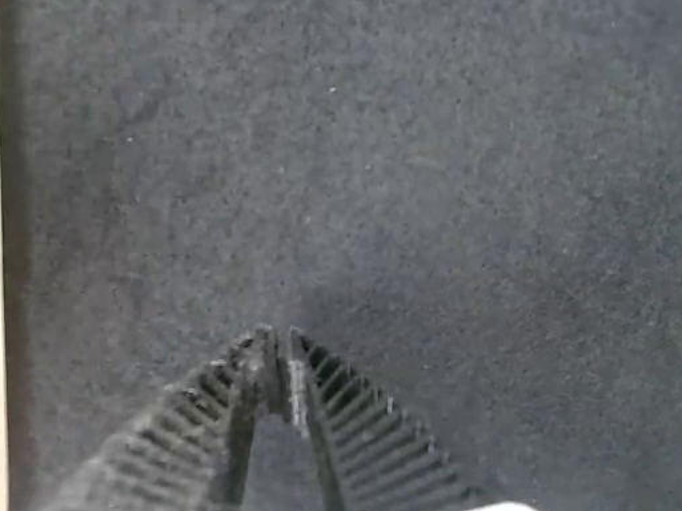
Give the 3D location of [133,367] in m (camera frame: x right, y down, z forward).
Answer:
(-0.046, 0.025, 0.132)

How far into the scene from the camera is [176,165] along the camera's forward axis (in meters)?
0.13

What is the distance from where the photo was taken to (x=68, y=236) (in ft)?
0.42

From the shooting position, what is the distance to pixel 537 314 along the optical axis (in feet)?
0.45

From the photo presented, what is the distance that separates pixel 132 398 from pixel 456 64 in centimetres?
10.1

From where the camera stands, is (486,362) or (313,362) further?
(486,362)

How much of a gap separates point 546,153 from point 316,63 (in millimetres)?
53

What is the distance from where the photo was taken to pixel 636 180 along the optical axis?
13.5 cm

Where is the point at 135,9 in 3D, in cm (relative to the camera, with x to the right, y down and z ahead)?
(-4.3, -5.1, 12.6)

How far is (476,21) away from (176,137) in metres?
0.07

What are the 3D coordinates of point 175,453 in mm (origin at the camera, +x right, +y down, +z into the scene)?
(-25, 30, 90)

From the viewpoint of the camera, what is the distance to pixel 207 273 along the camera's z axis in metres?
0.13

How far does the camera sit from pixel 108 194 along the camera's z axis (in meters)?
0.13

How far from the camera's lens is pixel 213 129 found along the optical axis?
12.9cm

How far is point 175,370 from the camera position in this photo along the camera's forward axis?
0.13m

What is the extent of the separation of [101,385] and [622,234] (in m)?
0.12

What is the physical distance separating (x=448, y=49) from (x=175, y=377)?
9.2 centimetres

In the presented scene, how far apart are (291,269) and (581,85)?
7.4 centimetres

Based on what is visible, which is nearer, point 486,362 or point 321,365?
point 321,365

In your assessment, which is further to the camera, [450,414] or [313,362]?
[450,414]

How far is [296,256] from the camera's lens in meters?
0.13
